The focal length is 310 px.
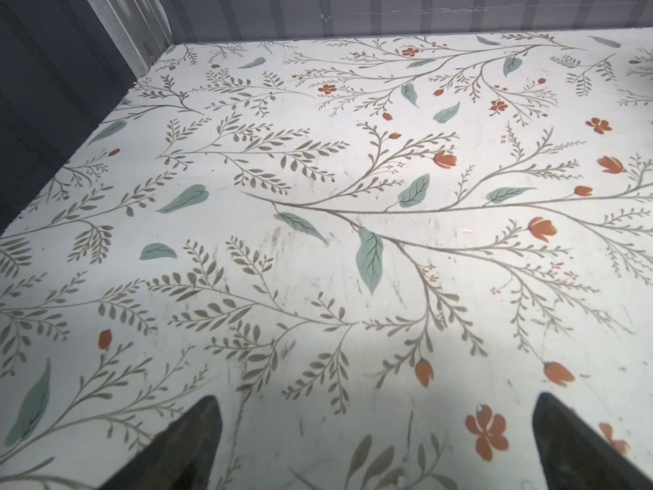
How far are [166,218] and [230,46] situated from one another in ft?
0.718

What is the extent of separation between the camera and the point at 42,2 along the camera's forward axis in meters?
0.311

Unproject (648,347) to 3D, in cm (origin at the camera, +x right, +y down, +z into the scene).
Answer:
(14.0, 4.2, 11.9)

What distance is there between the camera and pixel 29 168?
0.999 feet

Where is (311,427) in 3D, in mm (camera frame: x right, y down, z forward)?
(-5, 69, 133)

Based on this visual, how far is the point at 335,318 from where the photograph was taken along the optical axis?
0.155 m

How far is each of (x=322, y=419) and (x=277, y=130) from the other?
0.190 m

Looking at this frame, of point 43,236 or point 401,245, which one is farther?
point 43,236

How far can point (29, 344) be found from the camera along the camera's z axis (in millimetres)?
180

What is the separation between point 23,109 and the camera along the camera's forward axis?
0.992 ft

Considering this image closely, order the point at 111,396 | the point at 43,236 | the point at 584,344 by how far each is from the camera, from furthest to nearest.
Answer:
the point at 43,236 → the point at 111,396 → the point at 584,344

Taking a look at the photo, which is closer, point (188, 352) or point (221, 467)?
point (221, 467)

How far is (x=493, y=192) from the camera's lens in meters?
0.178

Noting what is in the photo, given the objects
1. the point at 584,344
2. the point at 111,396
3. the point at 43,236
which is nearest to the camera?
the point at 584,344

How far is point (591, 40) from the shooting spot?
0.820ft

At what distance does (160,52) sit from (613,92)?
0.460 m

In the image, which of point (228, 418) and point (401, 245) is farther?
point (401, 245)

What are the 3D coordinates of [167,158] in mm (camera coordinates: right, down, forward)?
(-112, -59, 247)

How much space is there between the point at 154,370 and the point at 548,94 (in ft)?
0.998

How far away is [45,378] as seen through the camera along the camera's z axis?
0.168m

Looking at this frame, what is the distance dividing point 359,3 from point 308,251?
293 millimetres

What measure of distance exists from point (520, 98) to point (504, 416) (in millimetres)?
214

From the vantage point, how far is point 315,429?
13.2 centimetres
